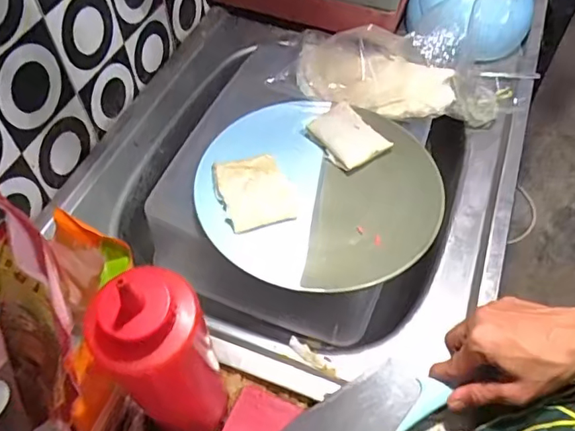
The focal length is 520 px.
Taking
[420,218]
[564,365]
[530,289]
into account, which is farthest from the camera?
[530,289]

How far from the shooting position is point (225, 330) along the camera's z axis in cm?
51.5

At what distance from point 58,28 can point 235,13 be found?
31.3cm

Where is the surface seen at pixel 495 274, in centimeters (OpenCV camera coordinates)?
(21.9, 6.2, 54.4)

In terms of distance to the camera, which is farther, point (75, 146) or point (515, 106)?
point (515, 106)

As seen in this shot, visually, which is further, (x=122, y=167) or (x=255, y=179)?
(x=122, y=167)

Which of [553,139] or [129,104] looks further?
[553,139]

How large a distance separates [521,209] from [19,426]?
1504 millimetres

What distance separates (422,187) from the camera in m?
0.575

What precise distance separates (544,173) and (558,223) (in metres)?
0.192

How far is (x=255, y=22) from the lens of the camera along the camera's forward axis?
30.36 inches

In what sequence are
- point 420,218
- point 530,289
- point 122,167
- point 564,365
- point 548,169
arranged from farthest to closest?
point 548,169 > point 530,289 > point 122,167 > point 420,218 > point 564,365

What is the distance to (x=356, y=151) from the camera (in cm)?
59.1

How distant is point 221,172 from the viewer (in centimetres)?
56.3

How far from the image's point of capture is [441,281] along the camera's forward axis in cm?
54.3

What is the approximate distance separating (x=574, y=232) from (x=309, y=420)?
136.5cm

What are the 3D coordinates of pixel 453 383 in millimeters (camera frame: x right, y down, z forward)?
(143, 145, 445)

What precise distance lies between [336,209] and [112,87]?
1.061 feet

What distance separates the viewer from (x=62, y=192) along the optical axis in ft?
1.970

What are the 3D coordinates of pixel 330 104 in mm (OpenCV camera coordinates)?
(52, -135, 628)

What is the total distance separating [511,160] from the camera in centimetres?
65.6

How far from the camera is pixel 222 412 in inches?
18.30

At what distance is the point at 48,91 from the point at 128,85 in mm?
143
